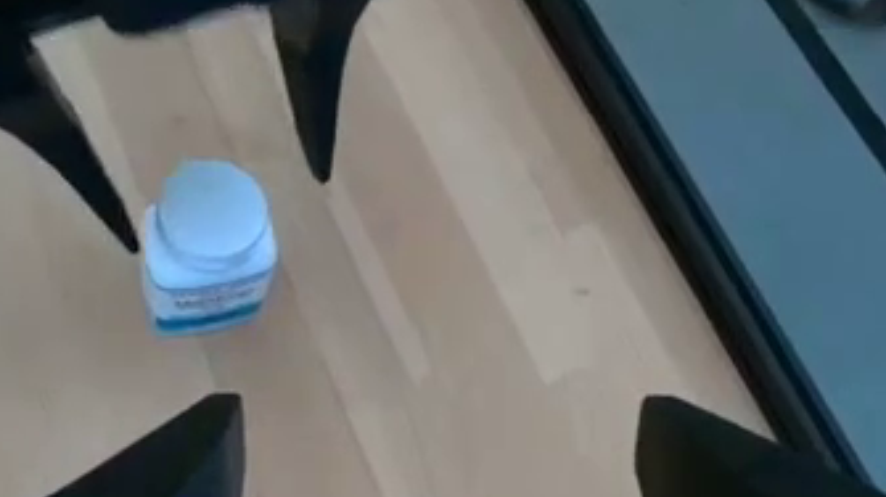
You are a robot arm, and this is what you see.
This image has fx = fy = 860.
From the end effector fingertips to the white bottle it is 210 millimetres.
